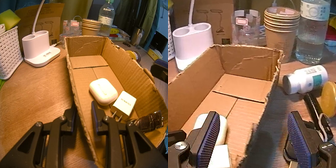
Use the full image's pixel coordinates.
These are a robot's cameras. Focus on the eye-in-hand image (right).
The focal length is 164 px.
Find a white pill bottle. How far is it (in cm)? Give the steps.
Location: (305, 80)
Edges: (302, 68), (307, 92)
Apparent size = sqrt((307 - 302)^2 + (92 - 68)^2) = 25 px
Physical size: about 4.1 cm
Distance = focal length * physical size / apparent size = 164 * 4.1 / 25 = 26.9 cm
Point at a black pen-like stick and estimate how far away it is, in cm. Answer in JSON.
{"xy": [318, 114], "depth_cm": 21.9}
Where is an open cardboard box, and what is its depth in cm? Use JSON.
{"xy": [192, 89], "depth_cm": 24.1}
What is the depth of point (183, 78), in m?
0.221
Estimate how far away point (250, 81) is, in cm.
30.0
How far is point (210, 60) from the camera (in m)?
0.280
